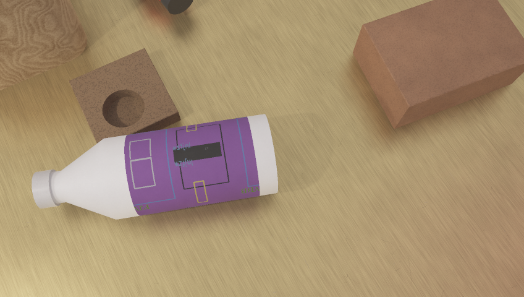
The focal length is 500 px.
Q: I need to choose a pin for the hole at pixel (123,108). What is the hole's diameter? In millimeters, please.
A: 38mm
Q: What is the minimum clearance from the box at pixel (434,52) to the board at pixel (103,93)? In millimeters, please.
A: 181mm
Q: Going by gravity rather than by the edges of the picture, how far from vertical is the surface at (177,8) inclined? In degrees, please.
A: 0°
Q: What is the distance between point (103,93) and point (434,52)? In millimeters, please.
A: 298mm
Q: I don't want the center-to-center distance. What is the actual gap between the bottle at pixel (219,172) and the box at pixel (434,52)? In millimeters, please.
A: 115mm
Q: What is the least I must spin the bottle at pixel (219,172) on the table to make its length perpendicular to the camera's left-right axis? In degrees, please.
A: 77°
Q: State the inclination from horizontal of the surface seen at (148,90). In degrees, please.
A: 0°
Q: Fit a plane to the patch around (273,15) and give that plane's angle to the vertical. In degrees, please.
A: 90°
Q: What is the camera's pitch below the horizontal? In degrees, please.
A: 69°
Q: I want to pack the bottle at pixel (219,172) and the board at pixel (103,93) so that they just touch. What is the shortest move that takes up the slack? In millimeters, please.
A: 8mm
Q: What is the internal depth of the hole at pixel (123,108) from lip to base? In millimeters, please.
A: 14mm
